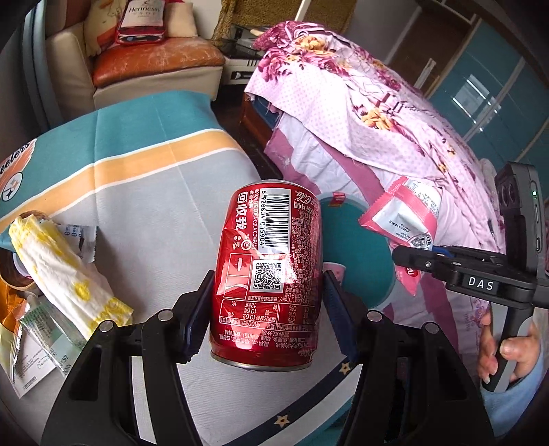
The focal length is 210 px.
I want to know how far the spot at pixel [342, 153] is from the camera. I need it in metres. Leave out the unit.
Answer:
0.475
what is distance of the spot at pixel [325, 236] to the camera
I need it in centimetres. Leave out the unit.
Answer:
50.1
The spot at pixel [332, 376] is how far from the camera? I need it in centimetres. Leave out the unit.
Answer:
17.5
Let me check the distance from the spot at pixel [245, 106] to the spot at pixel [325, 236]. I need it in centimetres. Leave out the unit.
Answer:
64.9
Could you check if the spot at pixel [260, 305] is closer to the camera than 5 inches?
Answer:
Yes.
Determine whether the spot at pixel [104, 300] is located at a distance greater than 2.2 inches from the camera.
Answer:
Yes.
